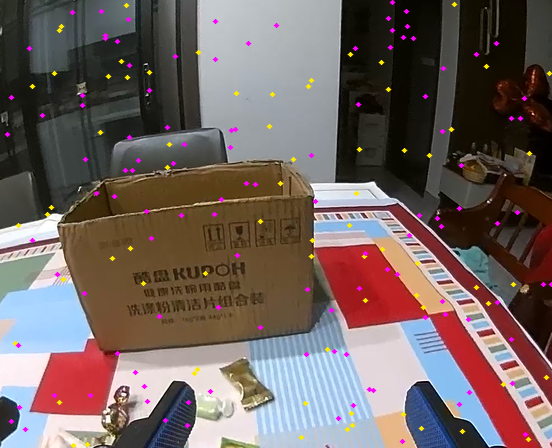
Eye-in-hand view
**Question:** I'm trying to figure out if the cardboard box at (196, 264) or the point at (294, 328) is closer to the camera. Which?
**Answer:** the cardboard box at (196, 264)

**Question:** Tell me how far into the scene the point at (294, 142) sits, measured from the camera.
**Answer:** about 58.8 inches

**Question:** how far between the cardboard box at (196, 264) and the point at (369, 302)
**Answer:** about 8.4 inches

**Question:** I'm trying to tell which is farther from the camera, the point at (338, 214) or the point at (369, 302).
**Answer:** the point at (338, 214)

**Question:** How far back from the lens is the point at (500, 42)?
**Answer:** about 75.6 inches

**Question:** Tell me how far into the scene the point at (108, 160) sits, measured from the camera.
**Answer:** about 60.6 inches

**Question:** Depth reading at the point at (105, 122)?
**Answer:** about 57.4 inches

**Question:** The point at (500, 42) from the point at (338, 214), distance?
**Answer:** about 96.9 inches

